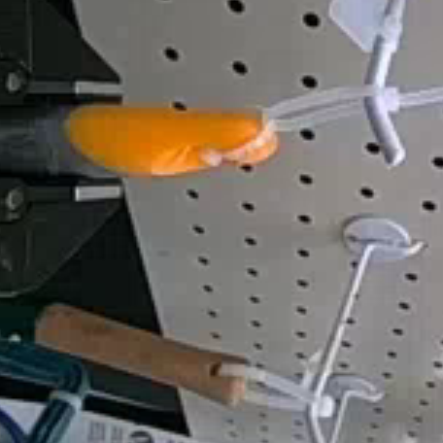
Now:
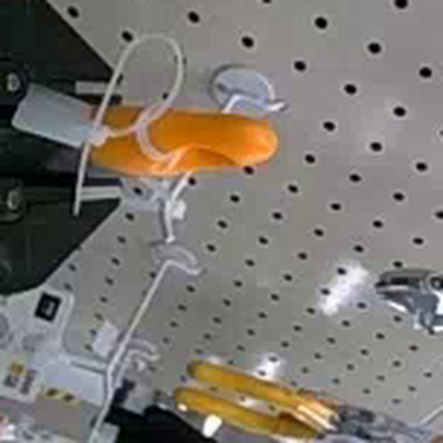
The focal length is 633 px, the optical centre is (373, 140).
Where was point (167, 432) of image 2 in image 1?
out of view
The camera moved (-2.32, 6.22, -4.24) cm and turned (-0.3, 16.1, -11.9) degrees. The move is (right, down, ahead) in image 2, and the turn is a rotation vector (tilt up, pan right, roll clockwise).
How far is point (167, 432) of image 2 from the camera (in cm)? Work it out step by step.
Same point in image 1: out of view, so can't triangulate
Depth ≈ 49.0 cm
